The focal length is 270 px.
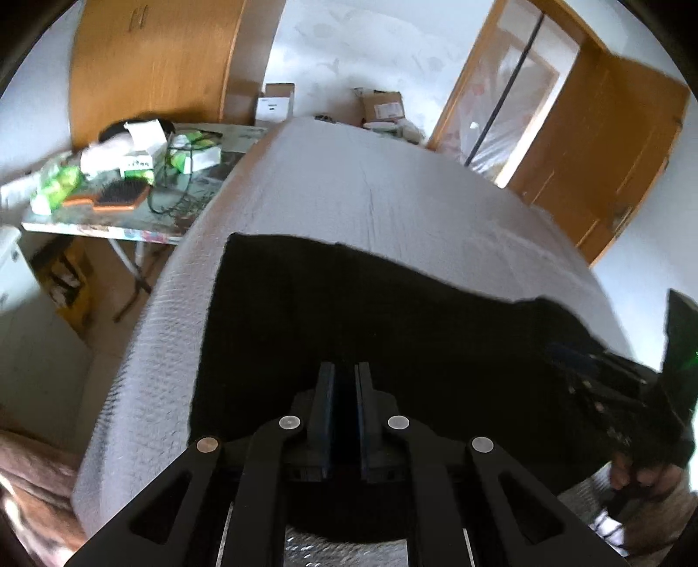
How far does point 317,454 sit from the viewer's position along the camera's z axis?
6.4 cm

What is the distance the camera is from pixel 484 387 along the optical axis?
0.156 m

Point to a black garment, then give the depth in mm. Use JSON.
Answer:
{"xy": [392, 314], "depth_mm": 164}

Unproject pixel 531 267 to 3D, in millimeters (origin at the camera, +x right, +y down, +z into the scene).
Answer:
(282, -48, 342)

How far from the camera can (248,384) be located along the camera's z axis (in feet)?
0.365

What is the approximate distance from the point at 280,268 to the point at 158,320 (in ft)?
0.305

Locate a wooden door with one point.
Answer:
(611, 130)

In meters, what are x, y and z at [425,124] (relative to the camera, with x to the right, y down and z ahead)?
(0.439, -0.977, 1.236)

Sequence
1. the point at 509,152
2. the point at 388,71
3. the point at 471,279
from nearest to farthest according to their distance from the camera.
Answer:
the point at 471,279, the point at 388,71, the point at 509,152

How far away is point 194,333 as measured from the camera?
0.147 m

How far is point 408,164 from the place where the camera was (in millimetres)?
442

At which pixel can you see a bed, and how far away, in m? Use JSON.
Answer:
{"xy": [371, 187], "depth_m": 0.328}

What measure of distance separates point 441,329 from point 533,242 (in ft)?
1.322

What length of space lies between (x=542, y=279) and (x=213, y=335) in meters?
0.427

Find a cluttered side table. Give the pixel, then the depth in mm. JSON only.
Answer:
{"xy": [164, 200], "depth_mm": 400}

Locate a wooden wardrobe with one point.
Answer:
[152, 65]

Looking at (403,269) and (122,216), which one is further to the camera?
(122,216)

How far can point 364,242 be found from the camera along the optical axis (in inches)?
9.67

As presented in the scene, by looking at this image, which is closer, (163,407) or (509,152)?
(163,407)

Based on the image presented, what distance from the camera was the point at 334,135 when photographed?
0.444 metres

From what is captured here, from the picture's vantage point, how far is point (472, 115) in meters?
1.391

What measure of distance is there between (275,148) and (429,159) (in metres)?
0.346
